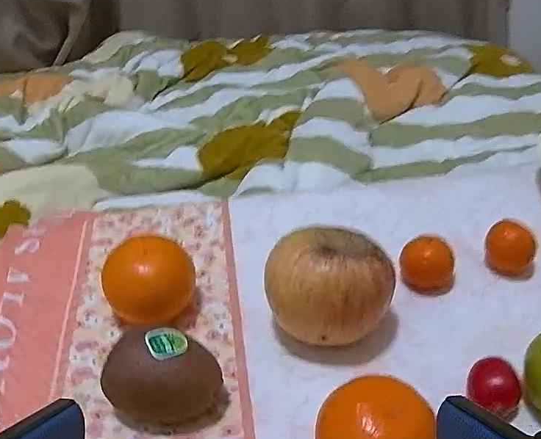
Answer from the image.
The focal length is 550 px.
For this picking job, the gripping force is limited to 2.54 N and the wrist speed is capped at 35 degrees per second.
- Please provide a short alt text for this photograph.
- Assorted round fruits are spread out on a pale sheet in front of a rumpled, patterned cover.
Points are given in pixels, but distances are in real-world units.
- What is the Euclidean distance between the spot at (161, 421) and the spot at (422, 421)? Answer in a sentence.
- I'd say 131 mm.
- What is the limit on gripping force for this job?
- The gripping force is limited to 2.54 N.
- Which of the kiwi at (161, 374) or the spot at (192, 299) is the shorter distance from the camera? Tell me briefly.
- Closer: the kiwi at (161, 374)
- Roughly how far is the spot at (506, 155) from the kiwi at (161, 374) in the actual scene? Answer in a sentence.
- I'd say 667 mm.
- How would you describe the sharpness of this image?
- The image is somewhat soft, with fine details appearing smoothed or blurred.
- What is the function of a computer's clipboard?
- It temporarily holds copied or cut data so that the data can be pasted elsewhere.
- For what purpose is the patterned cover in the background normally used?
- It is normally used to keep a person warm in bed.
